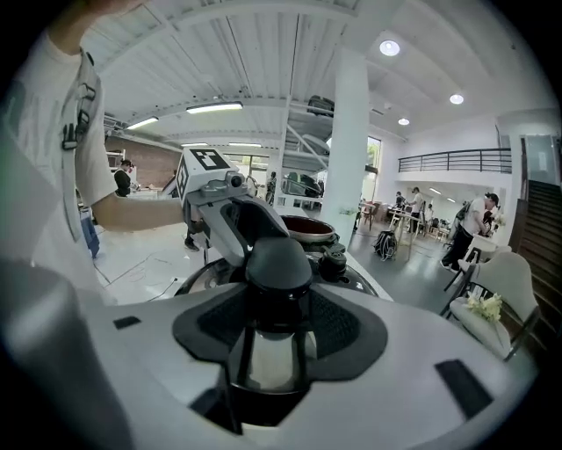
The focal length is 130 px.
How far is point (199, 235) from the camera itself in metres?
0.194

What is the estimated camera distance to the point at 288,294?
83mm

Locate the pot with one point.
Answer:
(307, 231)

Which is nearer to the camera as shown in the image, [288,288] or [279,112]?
[288,288]

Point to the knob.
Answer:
[277, 263]

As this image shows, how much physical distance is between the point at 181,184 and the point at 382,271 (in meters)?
2.165

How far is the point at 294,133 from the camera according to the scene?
1084mm

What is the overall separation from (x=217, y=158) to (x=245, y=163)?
6.068 metres

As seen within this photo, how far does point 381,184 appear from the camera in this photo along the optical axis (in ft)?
17.735

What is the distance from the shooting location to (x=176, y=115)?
2.508 metres

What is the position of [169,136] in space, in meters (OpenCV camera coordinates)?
(-4.495, -3.368, 3.875)

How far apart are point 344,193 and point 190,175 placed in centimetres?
105.1

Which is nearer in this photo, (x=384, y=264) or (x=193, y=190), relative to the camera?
(x=193, y=190)

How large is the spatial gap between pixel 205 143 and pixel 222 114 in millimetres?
2388

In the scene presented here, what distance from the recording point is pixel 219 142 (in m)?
4.590

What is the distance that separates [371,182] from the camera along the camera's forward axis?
18.287 ft

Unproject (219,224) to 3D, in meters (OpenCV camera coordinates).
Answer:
(-0.070, 0.005, 0.144)

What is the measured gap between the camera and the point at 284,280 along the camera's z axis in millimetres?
90

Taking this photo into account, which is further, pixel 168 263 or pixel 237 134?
pixel 237 134
